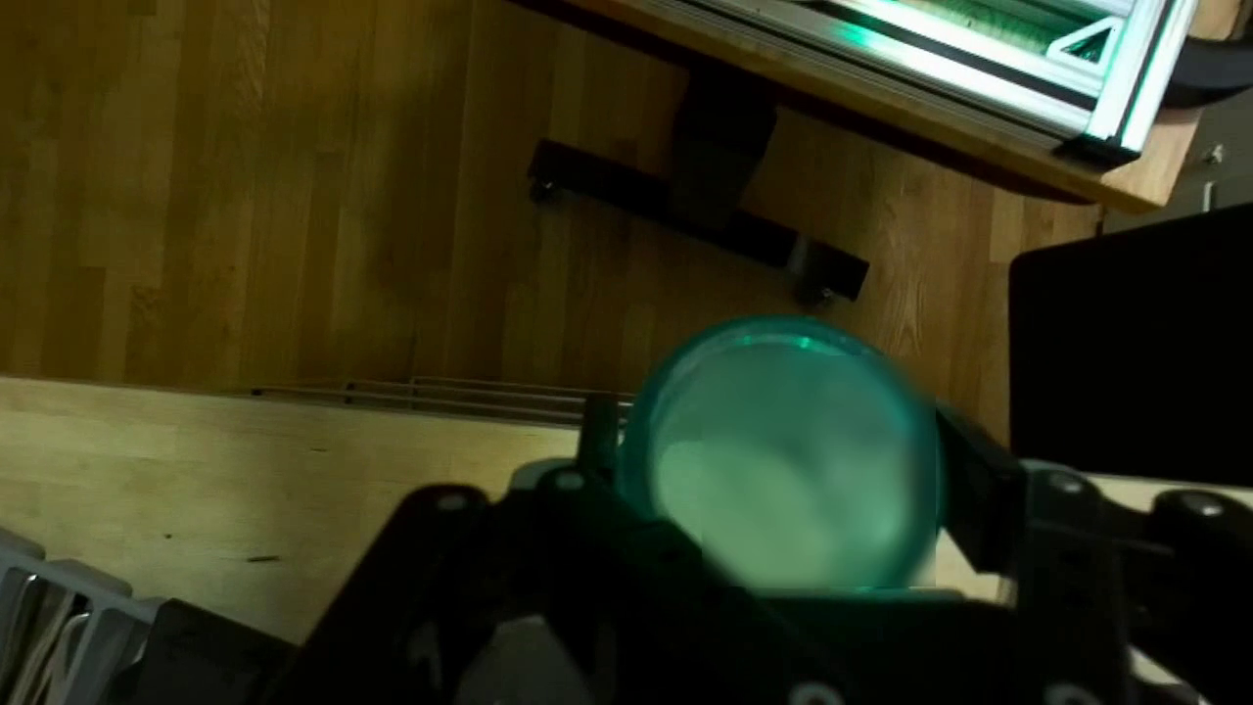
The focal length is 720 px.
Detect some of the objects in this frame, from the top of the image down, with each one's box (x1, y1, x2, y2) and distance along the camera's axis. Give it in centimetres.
wooden desk: [559, 0, 1241, 212], 48.4 cm
aluminum frame: [649, 0, 1198, 162], 45.4 cm
wooden desk: [0, 377, 998, 642], 48.6 cm

